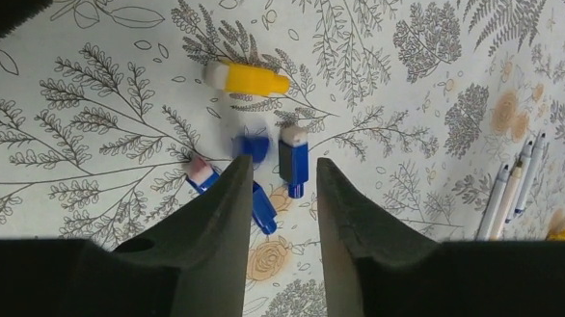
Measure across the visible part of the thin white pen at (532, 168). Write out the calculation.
Physical size ~ 8.7 cm
Opposite edges: (516, 213), (545, 133)
Size in the image = sqrt((545 - 516)**2 + (213 - 133)**2) = 85 px
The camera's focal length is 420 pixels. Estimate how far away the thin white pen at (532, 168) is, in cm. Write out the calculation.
Distance = focal length * physical size / size in the image = 420 * 8.7 / 85 = 43.0 cm
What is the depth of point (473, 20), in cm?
29.9
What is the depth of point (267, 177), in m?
0.23
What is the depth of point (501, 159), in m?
0.39
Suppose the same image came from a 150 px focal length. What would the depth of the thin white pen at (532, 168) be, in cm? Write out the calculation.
Distance = focal length * physical size / size in the image = 150 * 8.7 / 85 = 15.4 cm
